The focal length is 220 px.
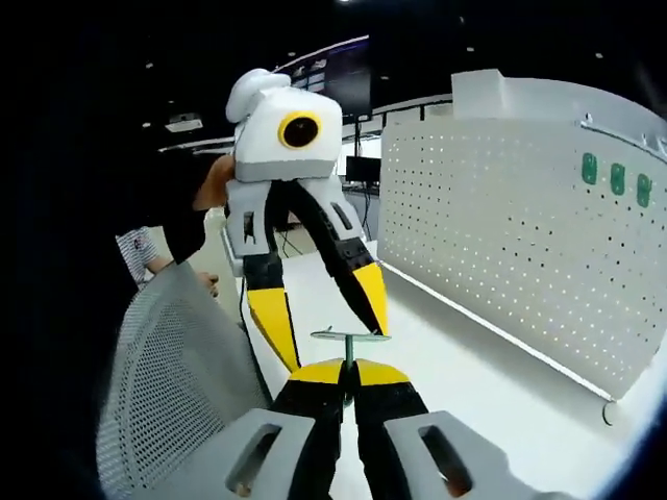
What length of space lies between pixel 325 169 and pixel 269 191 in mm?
45

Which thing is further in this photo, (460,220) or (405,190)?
(405,190)

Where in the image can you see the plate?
(354, 336)

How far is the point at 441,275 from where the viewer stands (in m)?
0.43

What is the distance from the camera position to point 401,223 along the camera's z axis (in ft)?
1.67

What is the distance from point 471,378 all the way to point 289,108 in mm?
364

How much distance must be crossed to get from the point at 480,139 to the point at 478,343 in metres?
0.35

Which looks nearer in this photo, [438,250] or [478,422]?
[478,422]

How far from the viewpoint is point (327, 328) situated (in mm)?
356

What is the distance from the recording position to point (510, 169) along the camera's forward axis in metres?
0.25

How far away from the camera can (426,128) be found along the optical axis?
0.38 metres

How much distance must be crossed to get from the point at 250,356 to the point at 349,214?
27.8cm

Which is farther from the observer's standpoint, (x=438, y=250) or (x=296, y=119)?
(x=438, y=250)

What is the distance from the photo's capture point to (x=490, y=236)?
0.32 metres

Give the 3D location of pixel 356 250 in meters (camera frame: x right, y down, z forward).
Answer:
(0.009, -0.003, 0.148)

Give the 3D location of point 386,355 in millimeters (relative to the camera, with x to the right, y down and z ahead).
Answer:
(63, 151, 304)

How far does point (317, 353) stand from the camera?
31.0 centimetres

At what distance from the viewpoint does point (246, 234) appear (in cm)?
12.6
